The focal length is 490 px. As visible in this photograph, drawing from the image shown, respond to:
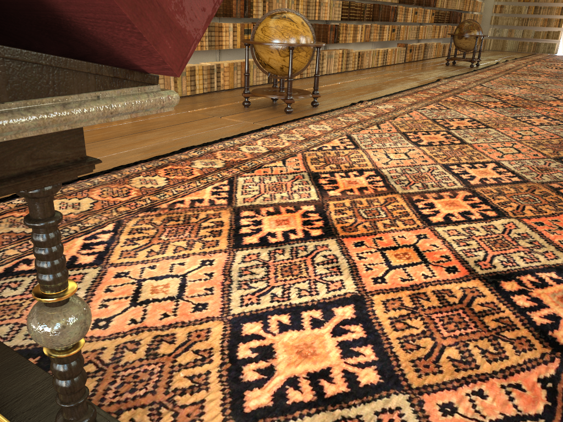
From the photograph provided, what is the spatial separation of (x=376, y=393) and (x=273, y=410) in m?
0.41

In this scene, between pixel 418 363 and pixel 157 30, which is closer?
pixel 157 30

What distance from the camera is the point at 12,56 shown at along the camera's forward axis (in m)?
0.83

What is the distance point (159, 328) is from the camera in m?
2.21

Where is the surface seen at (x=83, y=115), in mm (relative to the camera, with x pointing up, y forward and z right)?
(203, 940, -382)

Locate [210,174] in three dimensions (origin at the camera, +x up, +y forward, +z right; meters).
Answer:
(0.41, 4.32, -0.63)

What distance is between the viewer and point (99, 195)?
3724mm

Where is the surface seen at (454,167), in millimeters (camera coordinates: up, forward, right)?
(523, 4820, 1710)

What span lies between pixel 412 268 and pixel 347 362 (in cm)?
98

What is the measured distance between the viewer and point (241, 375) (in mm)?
1947

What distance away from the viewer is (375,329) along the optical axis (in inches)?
89.1

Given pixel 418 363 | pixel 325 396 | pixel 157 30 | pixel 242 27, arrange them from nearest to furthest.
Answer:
1. pixel 157 30
2. pixel 325 396
3. pixel 418 363
4. pixel 242 27

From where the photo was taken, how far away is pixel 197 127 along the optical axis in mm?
6163

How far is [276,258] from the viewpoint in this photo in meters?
2.88

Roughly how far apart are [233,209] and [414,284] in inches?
58.4

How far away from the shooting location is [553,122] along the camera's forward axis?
287 inches

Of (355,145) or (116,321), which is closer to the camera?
(116,321)

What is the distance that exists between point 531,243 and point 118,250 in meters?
2.64

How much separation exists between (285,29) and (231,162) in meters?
3.15

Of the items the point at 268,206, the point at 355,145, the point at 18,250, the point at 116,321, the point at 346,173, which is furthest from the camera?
the point at 355,145

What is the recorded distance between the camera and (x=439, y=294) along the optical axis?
257 cm

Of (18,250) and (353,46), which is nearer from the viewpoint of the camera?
(18,250)

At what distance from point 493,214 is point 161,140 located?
3.56 metres
